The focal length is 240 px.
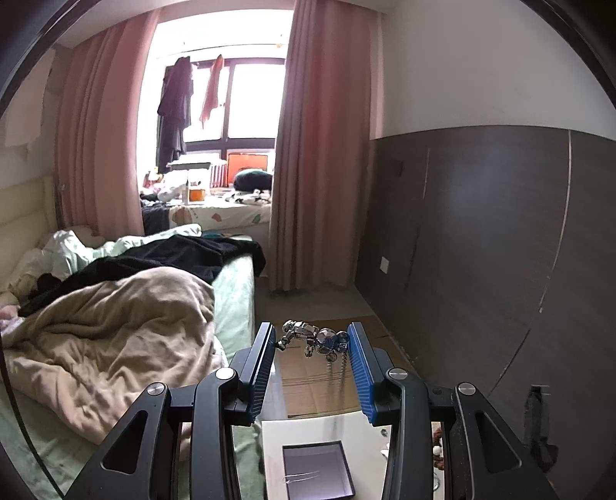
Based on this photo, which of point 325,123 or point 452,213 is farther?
point 325,123

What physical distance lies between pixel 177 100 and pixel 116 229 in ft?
3.726

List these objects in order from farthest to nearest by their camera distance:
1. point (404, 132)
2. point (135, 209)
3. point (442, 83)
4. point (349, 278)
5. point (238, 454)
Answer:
point (349, 278) → point (135, 209) → point (404, 132) → point (442, 83) → point (238, 454)

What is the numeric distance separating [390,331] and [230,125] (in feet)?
7.946

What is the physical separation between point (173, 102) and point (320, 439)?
7.348 feet

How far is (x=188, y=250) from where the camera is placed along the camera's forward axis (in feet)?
3.345

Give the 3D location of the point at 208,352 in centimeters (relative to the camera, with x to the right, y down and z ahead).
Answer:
(-25.3, 21.2, 52.6)

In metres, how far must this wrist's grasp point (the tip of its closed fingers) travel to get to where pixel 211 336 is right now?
0.548

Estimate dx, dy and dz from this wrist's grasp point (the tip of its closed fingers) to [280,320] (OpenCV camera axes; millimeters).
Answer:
(-187, 296, 1316)

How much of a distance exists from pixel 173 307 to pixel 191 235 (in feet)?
2.416

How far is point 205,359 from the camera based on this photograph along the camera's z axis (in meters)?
0.502

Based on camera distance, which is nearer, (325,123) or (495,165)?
(495,165)

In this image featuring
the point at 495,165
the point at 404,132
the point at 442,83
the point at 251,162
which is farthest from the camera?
the point at 251,162

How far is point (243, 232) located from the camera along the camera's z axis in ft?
5.318

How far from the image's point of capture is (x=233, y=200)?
1670mm

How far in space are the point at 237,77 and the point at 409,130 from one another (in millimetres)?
2020

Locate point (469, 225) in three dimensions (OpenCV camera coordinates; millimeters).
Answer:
(621, -163, 761)

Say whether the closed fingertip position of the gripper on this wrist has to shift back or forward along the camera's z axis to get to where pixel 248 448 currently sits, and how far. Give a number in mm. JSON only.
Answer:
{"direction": "forward", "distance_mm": 218}

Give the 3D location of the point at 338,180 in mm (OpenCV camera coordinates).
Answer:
(194, -588, 1513)

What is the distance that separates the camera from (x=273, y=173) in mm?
1383

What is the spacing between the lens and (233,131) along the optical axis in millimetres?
2115

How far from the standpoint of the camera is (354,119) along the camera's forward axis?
4.445 ft

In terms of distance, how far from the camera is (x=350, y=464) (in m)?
0.322

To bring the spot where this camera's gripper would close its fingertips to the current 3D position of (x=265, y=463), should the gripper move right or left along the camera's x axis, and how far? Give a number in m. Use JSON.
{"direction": "left", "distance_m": 0.081}

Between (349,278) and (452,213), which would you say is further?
(349,278)

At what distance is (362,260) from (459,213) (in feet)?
3.224

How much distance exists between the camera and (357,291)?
1.844m
